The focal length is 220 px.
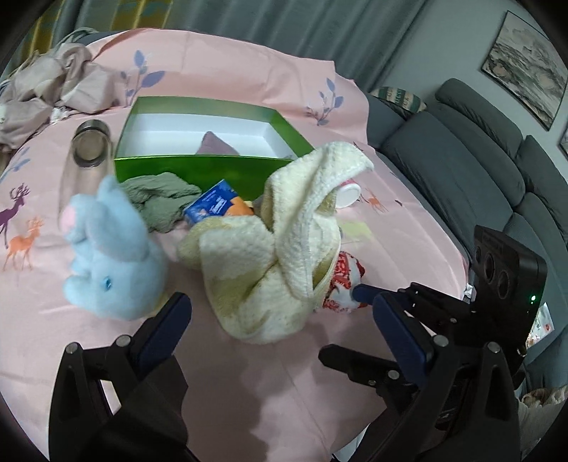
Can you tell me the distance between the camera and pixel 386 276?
0.969 ft

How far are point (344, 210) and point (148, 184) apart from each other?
302mm

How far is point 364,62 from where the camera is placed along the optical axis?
1.042m

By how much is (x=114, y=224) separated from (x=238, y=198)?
118mm

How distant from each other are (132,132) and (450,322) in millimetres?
445

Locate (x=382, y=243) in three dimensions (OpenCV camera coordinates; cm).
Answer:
(16.5, 1.9, 34.4)

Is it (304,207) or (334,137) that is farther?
(334,137)

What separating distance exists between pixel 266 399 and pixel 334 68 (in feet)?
2.793

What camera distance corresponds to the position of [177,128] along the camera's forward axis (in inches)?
12.91

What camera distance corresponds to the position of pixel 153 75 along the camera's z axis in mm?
348

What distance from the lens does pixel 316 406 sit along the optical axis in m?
0.143

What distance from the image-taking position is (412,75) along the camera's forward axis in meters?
1.013

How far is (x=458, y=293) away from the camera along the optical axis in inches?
14.47

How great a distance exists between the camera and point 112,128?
0.880 feet

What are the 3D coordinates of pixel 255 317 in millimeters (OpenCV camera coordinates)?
(-24, 70, 169)

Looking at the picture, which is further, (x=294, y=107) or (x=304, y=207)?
(x=294, y=107)

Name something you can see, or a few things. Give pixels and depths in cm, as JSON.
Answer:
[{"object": "cream towel", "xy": [284, 249], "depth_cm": 14.6}]

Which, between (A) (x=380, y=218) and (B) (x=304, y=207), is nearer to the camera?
(B) (x=304, y=207)
